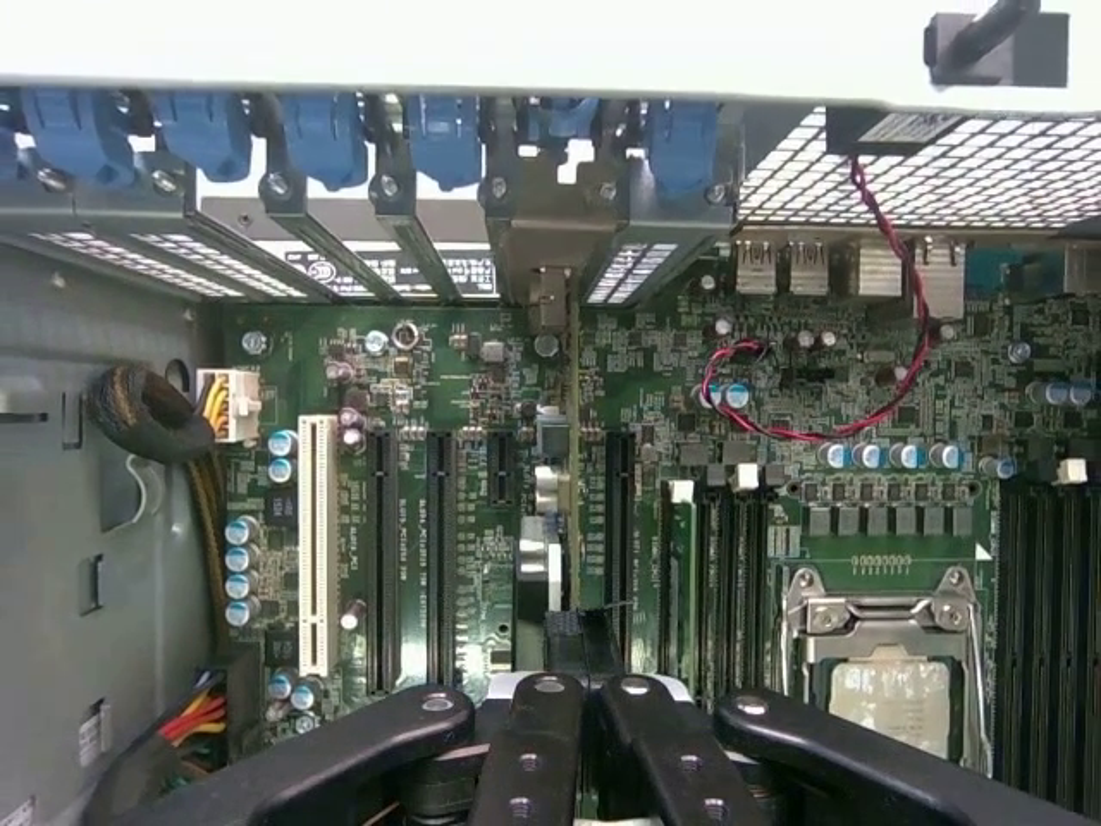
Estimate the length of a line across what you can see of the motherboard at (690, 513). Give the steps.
Physical size ≈ 27.8 cm
Edges: (231, 513), (1015, 513)
Apparent size = 1015 − 231 = 784 px
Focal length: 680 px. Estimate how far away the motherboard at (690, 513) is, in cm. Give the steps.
Distance = focal length × physical size / apparent size = 680 × 27.8 / 784 = 24.1 cm
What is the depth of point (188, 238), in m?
0.140
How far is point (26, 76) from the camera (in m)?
0.082
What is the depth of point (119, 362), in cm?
18.4
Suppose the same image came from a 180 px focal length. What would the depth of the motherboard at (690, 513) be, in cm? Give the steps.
Distance = focal length × physical size / apparent size = 180 × 27.8 / 784 = 6.4 cm
